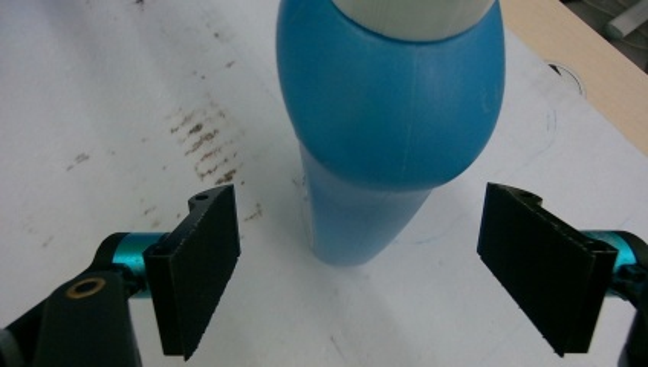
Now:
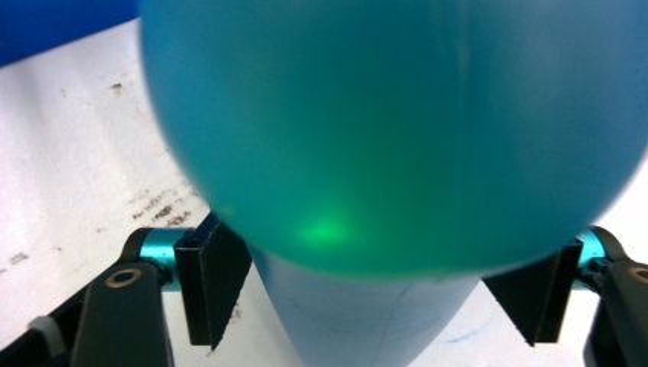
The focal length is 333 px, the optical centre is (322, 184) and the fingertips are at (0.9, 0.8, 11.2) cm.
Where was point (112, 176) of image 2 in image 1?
[148, 93]
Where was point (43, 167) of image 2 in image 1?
[85, 79]
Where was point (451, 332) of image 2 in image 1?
[418, 236]
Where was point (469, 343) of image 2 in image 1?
[430, 245]
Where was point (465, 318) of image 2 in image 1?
[429, 228]
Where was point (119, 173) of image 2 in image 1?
[154, 90]
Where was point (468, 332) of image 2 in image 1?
[430, 238]
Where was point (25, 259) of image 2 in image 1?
[86, 159]
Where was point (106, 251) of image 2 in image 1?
[151, 158]
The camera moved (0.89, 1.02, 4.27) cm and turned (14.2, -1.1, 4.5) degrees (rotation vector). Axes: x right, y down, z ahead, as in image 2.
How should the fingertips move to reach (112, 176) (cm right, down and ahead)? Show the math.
Match in image 1: (148, 93)
Lens distortion: small
Without the rotation = (148, 93) rotated by (-14.2, 1.1, -4.5) degrees = (158, 191)
Shift in x = 158 - 112 = 46 px
Pixels from centre = 158 - 322 = -164 px
Depth = (focal length * move right - pixels from centre * move ahead) / shift = (333 * 0.89 - (-164) * 4.27) / 46 = (296.37 - (-700.28)) / 46 = 996.65 / 46 = 21.7 cm
Right of the camera = (x - centre x) * depth / focal length = (112 - 322) * 21.7 / 333 = -13.7 cm
Down from the camera = (y - centre y) * depth / focal length = (176 - 184) * 21.7 / 333 = -0.5 cm
Offset = (right, down, depth) - fingertips = (-13.7, -0.5, 21.7) - (0.9, 0.8, 11.2) = (-14.6, -1.3, 10.5) cm
Between the fingers? no
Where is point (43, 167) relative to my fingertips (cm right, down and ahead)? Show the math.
Match in image 1: (85, 79)
Lens distortion: small
Without the rotation = (85, 79) rotated by (-14.2, 1.1, -4.5) degrees = (99, 183)
Shift in x = 99 - 43 = 56 px
Pixels from centre = 99 - 322 = -223 px
Depth = (focal length * move right - pixels from centre * move ahead) / shift = (333 * 0.89 - (-223) * 4.27) / 56 = (296.37 - (-952.21)) / 56 = 1248.58 / 56 = 22.3 cm
Right of the camera: about -18.9 cm
Down from the camera: about -1.1 cm
Offset = (right, down, depth) - fingertips = (-18.9, -1.1, 22.3) - (0.9, 0.8, 11.2) = (-19.8, -1.9, 11.1) cm
Between the fingers? no
